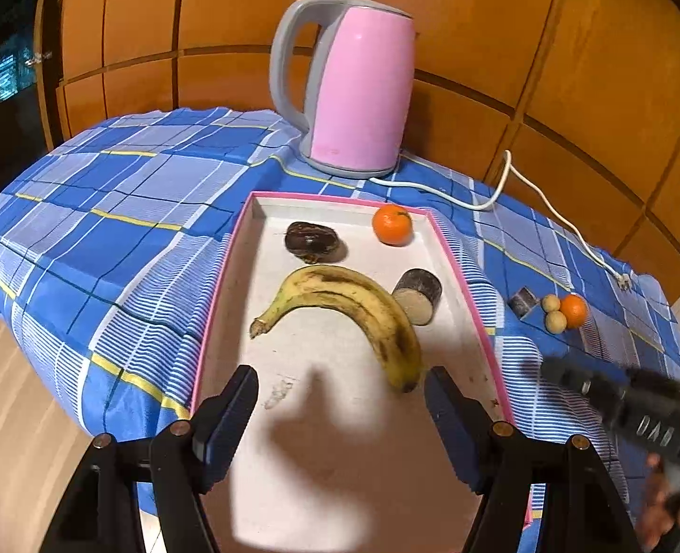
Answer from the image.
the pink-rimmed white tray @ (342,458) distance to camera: 144 mm
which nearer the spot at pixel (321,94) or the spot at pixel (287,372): the spot at pixel (287,372)
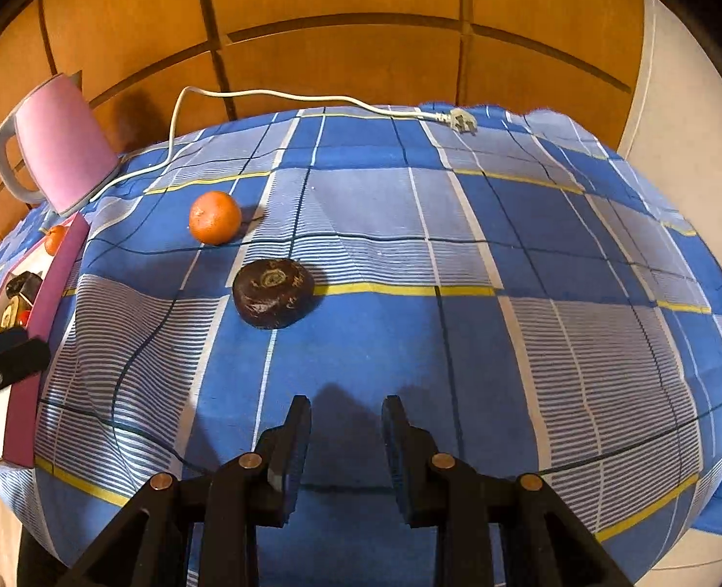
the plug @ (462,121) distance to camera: 331 mm
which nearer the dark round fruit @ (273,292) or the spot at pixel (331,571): the spot at pixel (331,571)
